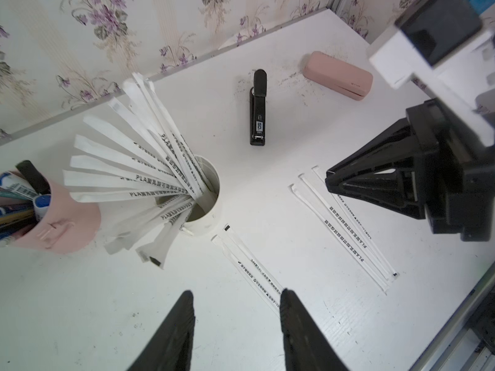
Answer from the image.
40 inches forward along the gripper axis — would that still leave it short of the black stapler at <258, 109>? Nope.
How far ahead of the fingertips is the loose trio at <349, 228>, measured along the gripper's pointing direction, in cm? ~25.7 centimetres.
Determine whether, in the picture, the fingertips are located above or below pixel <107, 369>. Above.
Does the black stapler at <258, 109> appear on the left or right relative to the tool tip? Right.
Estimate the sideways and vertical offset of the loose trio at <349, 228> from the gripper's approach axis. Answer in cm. Right 20.6 centimetres, then down 16.6 centimetres.
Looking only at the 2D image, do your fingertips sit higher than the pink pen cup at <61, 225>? Nope.
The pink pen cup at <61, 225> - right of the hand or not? Nope.
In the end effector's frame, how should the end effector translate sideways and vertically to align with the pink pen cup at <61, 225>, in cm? Left 24.4 centimetres, then down 8.7 centimetres.
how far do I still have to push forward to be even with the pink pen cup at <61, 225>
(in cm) ~16.4 centimetres.
